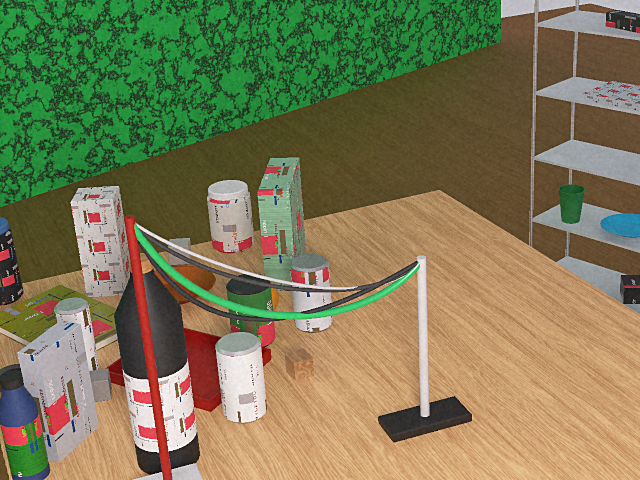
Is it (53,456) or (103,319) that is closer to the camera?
(53,456)

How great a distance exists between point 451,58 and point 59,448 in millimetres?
5109

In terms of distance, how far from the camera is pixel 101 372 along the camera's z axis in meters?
1.60

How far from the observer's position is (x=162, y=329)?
4.343 ft

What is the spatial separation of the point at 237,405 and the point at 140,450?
0.532 feet

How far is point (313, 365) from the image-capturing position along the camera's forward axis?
161.9 cm

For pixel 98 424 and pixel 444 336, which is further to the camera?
pixel 444 336

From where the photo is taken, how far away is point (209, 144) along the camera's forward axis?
499.3 centimetres

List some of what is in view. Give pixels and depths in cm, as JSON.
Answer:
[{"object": "bottle", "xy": [166, 373], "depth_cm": 134.9}, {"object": "can", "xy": [241, 377], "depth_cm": 147.8}]

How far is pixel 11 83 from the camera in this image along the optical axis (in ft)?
14.04

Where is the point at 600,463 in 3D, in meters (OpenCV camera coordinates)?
(0.376, 0.300, 1.376)

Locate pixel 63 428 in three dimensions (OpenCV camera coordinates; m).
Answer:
(-0.363, 0.267, 1.451)

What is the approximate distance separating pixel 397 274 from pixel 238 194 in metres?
0.72

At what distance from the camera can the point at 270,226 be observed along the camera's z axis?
1851 millimetres

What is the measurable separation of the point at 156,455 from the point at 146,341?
206 mm

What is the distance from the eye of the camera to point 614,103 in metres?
3.02

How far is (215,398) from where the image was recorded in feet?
5.09

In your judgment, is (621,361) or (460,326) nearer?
(621,361)
